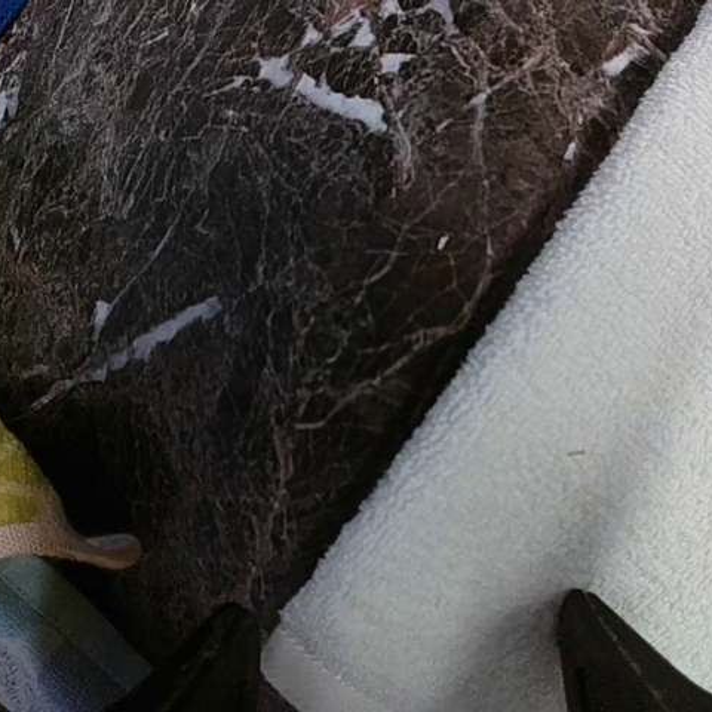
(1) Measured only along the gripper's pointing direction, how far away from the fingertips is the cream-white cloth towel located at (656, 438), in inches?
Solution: Approx. 0.4 in
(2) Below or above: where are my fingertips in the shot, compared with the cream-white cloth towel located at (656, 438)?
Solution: Below
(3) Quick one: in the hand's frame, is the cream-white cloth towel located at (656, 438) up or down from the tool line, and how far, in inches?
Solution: 1.5 in up
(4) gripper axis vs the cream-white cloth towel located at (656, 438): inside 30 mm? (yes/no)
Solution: No
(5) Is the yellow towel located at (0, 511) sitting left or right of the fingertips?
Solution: Left
